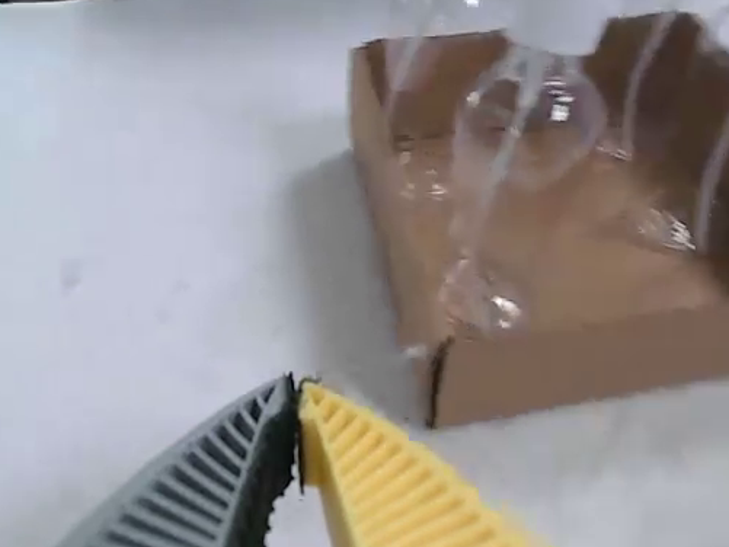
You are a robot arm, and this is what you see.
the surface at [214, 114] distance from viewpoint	402 millimeters.
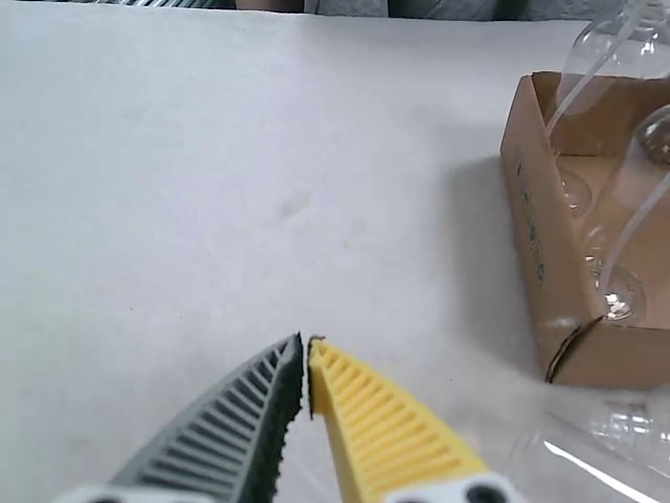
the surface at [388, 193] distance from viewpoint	342 millimeters.
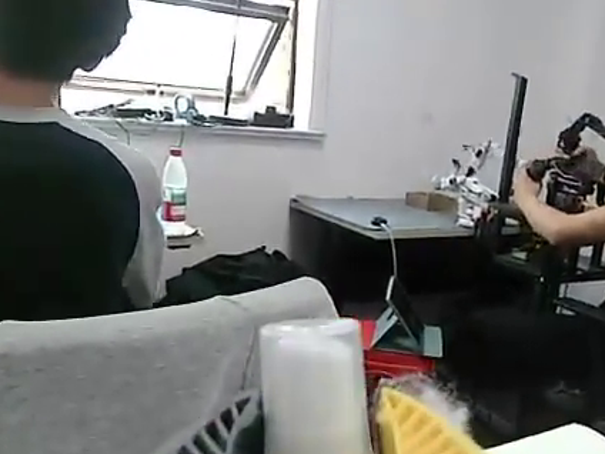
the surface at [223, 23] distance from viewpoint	2294 millimeters.
